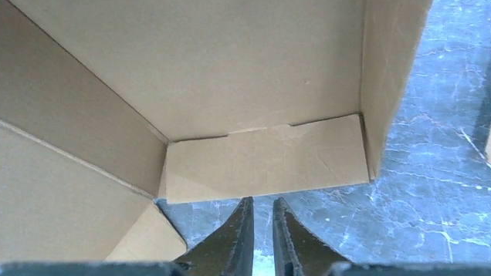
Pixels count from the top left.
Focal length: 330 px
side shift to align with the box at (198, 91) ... left: 0.047m
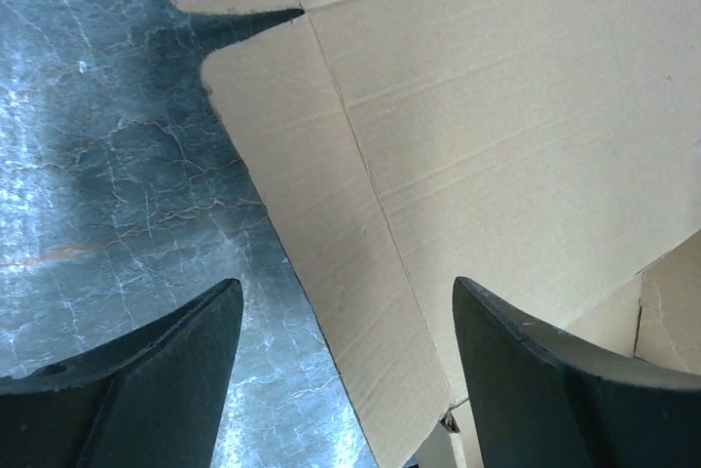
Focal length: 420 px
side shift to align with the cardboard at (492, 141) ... right: 0.060m
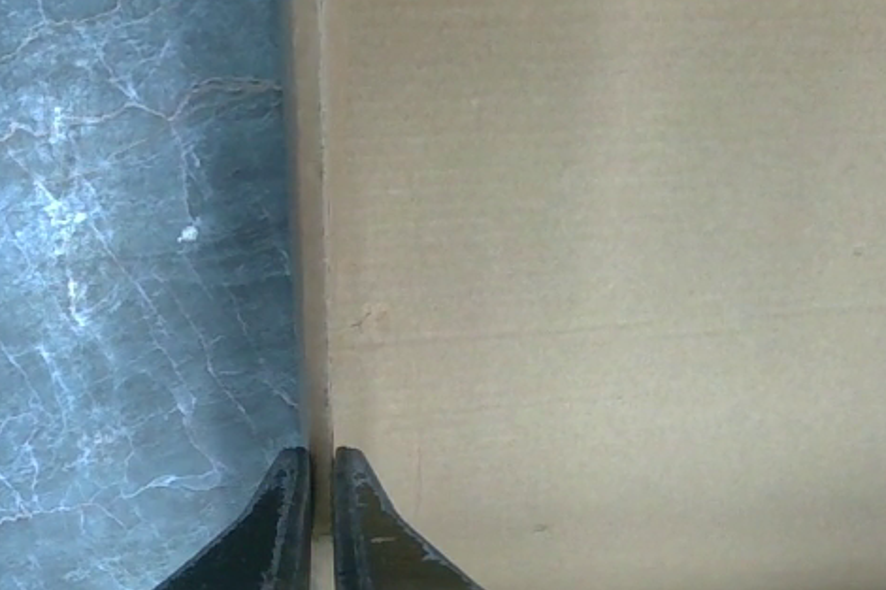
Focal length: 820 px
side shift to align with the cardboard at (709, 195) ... right: 0.095m
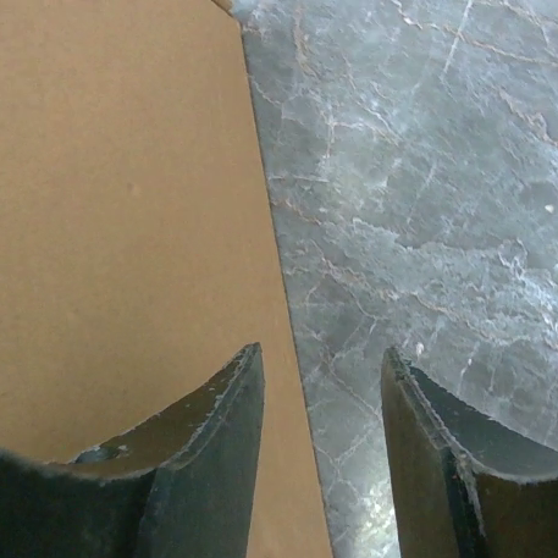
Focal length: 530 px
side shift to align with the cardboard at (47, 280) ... left: 0.053m
